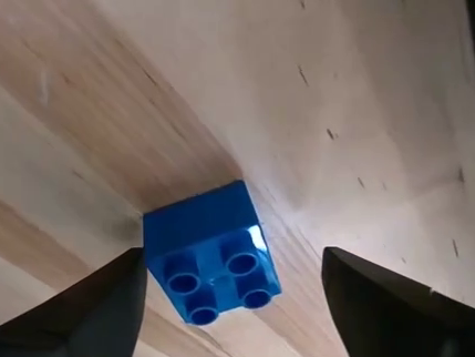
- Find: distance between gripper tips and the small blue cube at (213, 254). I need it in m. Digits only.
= 0.019
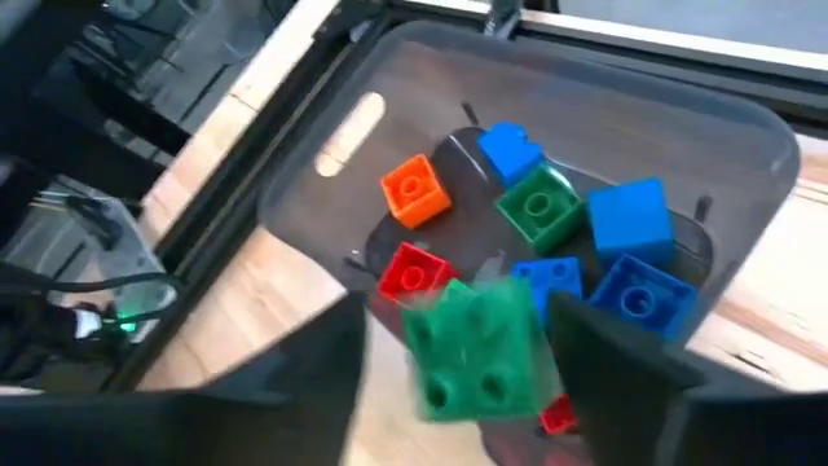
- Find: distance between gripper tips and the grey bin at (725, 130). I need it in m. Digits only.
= 0.188
